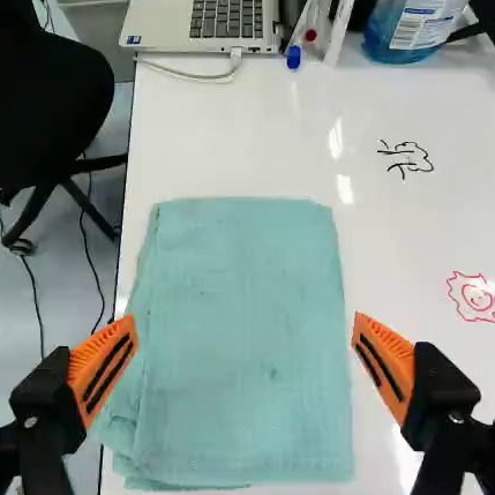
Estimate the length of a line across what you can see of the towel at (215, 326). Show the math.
Physical span ≈ 24.4 cm
Edges: (210, 197), (223, 489)
Span in pixels = sqrt((223 - 210)^2 + (489 - 197)^2) = 292 px
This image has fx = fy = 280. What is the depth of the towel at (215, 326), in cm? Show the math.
Distance = focal length * physical span / span in pixels = 280 * 24.4 / 292 = 23.4 cm
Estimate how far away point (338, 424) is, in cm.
21.1
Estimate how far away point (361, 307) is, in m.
0.258
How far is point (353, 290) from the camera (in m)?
0.264
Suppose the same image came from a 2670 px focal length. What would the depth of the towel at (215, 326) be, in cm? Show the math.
Distance = focal length * physical span / span in pixels = 2670 * 24.4 / 292 = 223.1 cm
